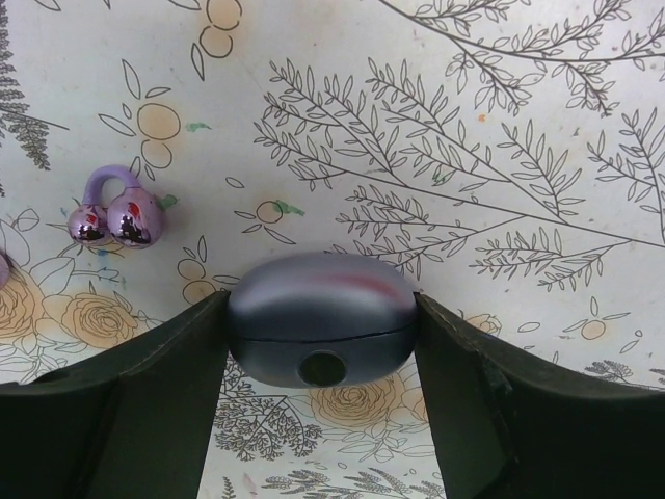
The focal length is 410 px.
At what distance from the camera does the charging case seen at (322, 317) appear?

127 mm

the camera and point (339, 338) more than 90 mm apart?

Yes

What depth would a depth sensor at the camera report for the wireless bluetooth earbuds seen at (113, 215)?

121 mm

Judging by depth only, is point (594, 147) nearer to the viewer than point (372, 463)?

Yes

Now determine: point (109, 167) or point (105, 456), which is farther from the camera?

Point (109, 167)

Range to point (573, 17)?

109 mm

